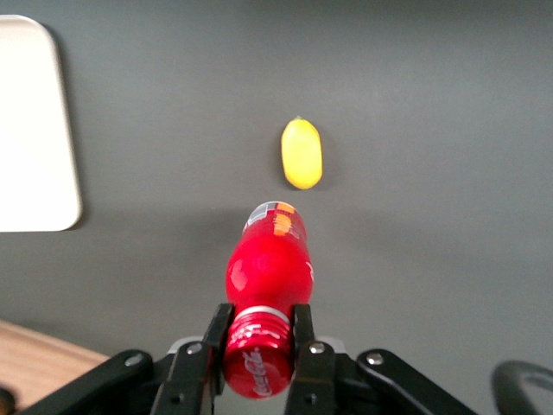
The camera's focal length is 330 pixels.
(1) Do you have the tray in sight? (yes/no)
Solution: Yes
